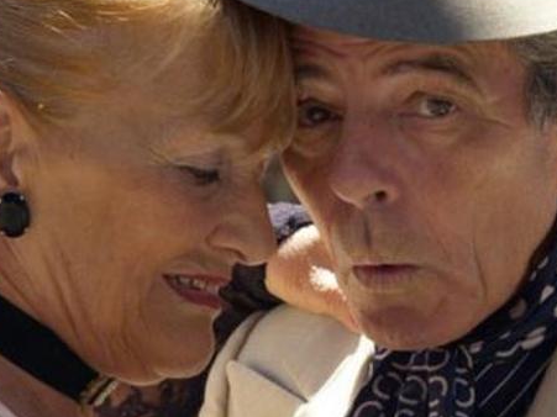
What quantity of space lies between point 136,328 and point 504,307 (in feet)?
2.14

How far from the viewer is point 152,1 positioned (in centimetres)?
460

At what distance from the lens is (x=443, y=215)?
5123mm

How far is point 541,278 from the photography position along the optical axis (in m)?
5.26

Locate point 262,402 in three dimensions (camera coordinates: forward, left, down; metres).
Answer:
(5.67, 0.02, 0.22)

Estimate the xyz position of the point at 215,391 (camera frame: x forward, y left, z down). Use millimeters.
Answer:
(5851, 73, 214)

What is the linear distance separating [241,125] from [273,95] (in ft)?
0.32

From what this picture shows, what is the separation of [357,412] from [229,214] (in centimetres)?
67

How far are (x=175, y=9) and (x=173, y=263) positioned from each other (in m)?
0.26

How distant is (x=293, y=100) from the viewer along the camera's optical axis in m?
4.95

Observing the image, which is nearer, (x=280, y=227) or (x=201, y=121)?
(x=201, y=121)

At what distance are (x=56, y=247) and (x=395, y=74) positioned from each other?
0.60 m

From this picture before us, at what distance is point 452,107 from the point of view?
5.13m

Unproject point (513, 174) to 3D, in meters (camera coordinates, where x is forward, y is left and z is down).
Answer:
(5.17, -0.24, -0.04)

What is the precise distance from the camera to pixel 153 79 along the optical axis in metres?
4.58

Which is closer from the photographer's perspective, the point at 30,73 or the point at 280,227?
the point at 30,73

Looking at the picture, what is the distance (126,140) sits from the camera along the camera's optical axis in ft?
15.0

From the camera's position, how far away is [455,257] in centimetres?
515

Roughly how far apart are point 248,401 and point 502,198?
0.64 meters

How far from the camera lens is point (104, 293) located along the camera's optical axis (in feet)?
15.3

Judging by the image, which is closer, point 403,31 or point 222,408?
point 403,31
